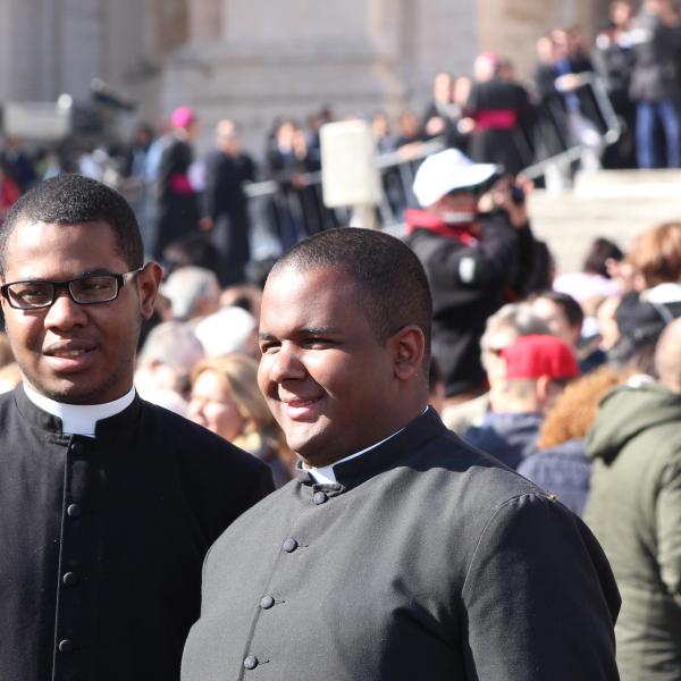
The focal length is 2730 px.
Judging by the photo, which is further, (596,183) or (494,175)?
(596,183)

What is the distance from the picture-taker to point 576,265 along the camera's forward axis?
2093 centimetres

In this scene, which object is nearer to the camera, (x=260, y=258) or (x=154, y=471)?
(x=154, y=471)

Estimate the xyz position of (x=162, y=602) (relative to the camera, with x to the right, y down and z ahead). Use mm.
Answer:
(-307, 452, 4717)

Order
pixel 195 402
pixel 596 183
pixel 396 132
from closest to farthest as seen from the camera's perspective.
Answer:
pixel 195 402
pixel 596 183
pixel 396 132

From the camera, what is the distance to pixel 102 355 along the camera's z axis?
4.70 m

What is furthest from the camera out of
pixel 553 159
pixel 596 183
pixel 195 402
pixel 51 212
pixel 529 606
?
pixel 553 159

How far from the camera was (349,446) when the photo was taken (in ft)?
13.5

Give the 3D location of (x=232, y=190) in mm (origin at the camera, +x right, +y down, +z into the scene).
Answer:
(-1013, -1406, 25501)

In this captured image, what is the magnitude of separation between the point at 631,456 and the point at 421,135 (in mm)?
20465

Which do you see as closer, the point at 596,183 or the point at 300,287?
the point at 300,287

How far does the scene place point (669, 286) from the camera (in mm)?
11289

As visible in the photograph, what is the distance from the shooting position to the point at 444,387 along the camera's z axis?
11.2 metres

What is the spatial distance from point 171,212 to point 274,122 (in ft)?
24.7

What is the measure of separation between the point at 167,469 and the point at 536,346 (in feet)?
14.9

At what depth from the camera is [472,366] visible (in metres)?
11.4

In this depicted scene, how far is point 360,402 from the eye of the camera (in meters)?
4.09

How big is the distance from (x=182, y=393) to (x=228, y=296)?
407 cm

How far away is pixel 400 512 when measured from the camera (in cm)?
399

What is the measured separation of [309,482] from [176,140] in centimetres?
2168

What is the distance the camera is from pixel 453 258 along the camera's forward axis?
11394 mm

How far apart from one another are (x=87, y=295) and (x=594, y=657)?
1309mm

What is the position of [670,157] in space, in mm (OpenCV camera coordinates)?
(2883, -1603, 23849)
